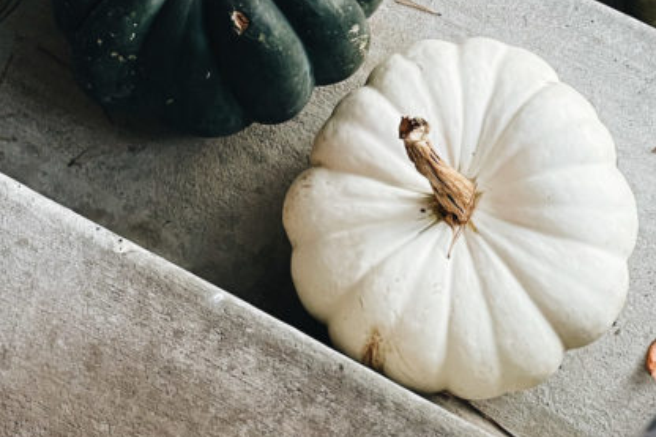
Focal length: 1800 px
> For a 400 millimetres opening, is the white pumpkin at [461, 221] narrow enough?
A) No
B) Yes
B
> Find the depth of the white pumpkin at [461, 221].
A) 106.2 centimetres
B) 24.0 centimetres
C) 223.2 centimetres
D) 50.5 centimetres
A
